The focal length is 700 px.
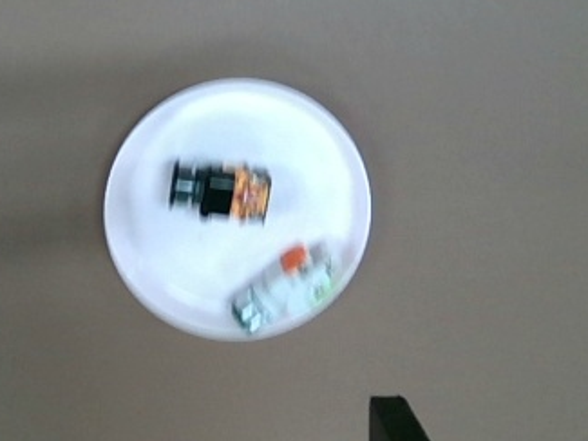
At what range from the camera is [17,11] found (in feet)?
1.447

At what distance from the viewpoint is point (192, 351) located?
53.2cm

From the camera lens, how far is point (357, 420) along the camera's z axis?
0.566 metres

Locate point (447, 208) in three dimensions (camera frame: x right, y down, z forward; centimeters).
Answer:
(10.9, -1.0, 52.2)

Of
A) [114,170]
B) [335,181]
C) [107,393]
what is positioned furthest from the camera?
[107,393]

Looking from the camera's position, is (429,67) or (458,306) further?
(458,306)

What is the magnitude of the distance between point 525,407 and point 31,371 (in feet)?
1.249

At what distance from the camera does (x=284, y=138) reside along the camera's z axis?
1.600 ft

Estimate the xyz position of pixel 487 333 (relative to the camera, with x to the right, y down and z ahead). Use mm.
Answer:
(143, 83, 557)

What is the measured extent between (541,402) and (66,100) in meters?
0.427

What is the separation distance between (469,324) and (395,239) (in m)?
0.090

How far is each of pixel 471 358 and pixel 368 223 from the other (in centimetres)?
14.5

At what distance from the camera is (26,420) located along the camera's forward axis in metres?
0.532

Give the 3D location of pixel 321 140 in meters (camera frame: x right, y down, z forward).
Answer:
(0.018, -0.057, 0.490)

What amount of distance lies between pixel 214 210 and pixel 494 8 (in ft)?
0.770

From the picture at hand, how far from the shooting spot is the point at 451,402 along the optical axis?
57.1 centimetres

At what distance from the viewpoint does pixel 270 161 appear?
0.492 m

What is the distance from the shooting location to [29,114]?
0.463 metres

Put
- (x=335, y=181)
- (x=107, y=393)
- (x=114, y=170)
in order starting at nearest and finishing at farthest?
(x=114, y=170), (x=335, y=181), (x=107, y=393)

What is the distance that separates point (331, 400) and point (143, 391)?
0.144 metres

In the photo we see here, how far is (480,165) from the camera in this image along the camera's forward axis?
0.515 metres

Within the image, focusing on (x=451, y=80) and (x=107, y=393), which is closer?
(x=451, y=80)
